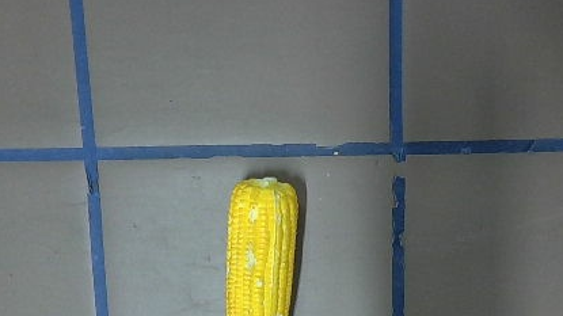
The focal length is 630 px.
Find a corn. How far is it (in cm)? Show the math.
Location: (262, 214)
Opposite edges: (226, 293), (291, 297)
Apparent size = √((291 - 226)² + (297 - 293)²) = 65 px
Physical size ≈ 5.0 cm
Depth = focal length × physical size / apparent size = 630 × 5.0 / 65 = 48.5 cm
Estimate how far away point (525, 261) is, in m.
0.500
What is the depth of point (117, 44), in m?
0.474
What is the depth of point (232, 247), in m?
0.469
